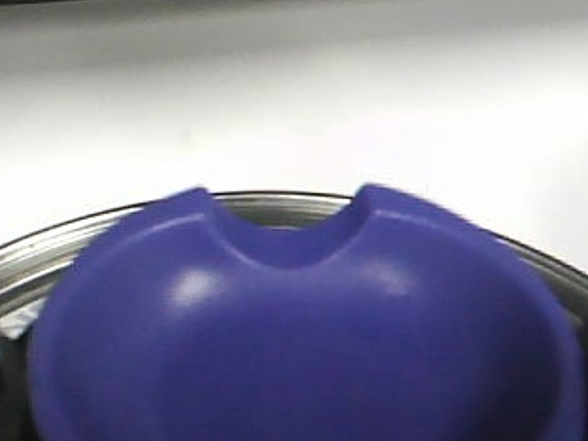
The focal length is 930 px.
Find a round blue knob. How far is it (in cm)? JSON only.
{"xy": [329, 411], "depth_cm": 11.1}
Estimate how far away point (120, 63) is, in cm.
32.7
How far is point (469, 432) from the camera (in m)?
0.108
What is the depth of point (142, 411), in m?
0.106
